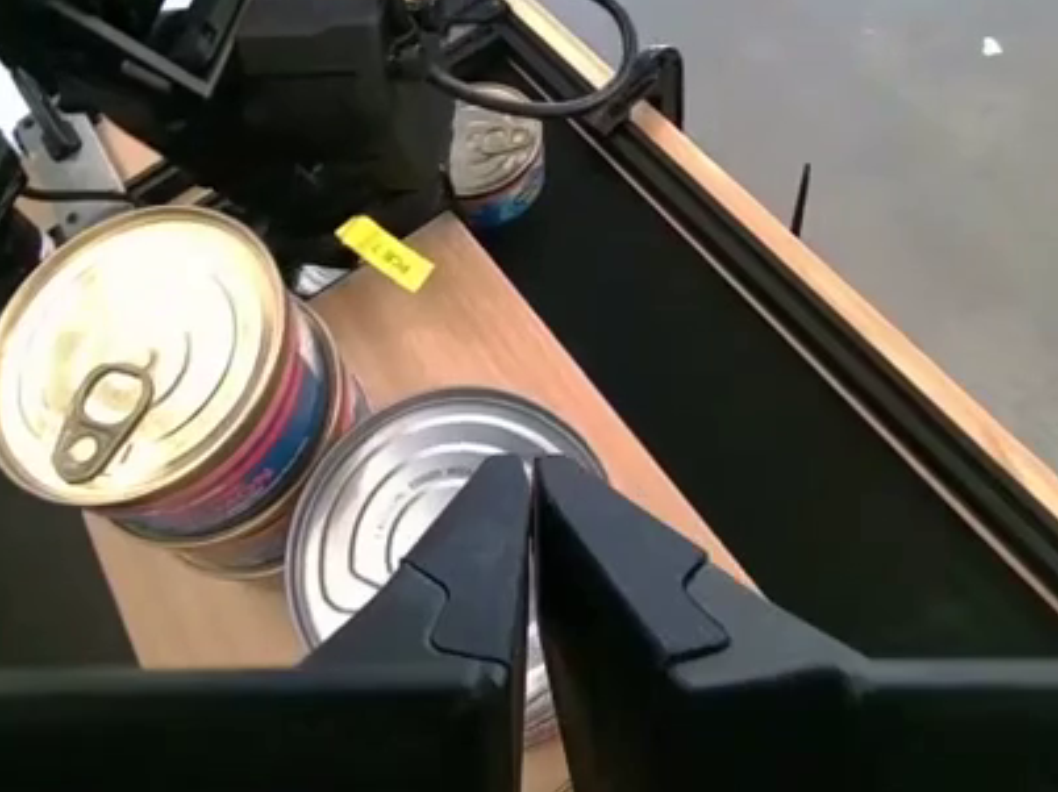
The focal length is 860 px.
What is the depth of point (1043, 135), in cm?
143.5
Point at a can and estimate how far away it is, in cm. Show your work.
Pixel: (390, 474)
Endpoints: (287, 564), (543, 411)
Size in pixels = sqrt((543 - 287)^2 + (564 - 411)^2) = 298 px
Real size: about 8.1 cm
Distance = focal length * real size / size in pixels = 860 * 8.1 / 298 = 23.4 cm
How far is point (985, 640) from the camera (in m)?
0.383
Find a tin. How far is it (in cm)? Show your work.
Pixel: (156, 359)
Endpoints: (5, 311), (325, 426)
Size in pixels = sqrt((325 - 5)^2 + (426 - 311)^2) = 340 px
Real size: about 9.9 cm
Distance = focal length * real size / size in pixels = 860 * 9.9 / 340 = 25.0 cm
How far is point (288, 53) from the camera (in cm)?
31.6
